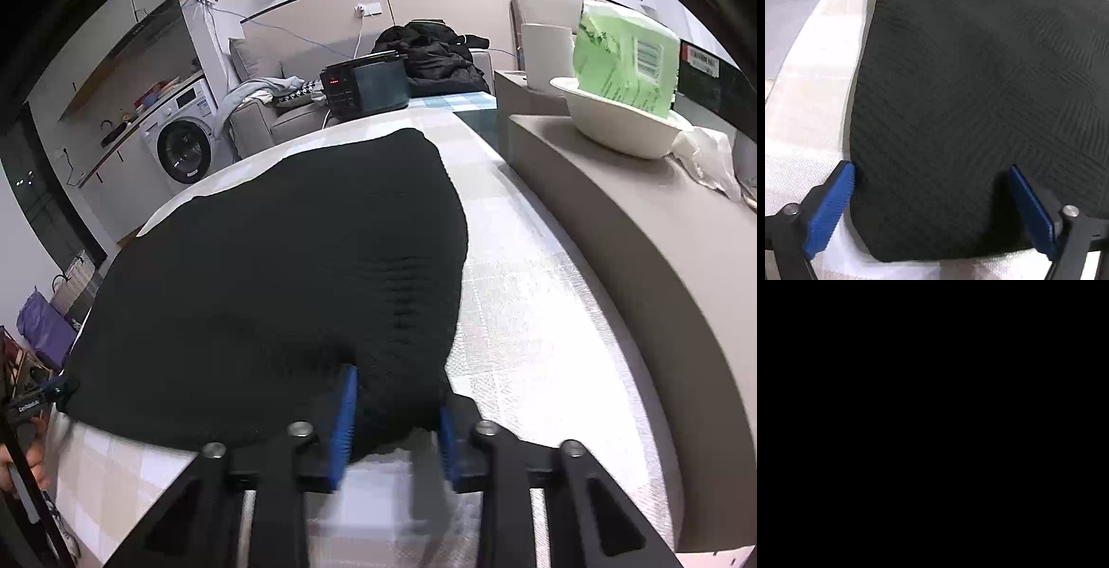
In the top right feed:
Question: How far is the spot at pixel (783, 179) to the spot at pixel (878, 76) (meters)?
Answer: 0.101 m.

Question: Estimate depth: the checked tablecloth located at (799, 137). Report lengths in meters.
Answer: 0.140 m.

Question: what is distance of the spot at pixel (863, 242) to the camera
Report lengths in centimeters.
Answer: 11.8 cm.

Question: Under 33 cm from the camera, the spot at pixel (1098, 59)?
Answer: Yes.

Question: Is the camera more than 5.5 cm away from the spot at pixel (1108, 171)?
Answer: Yes.

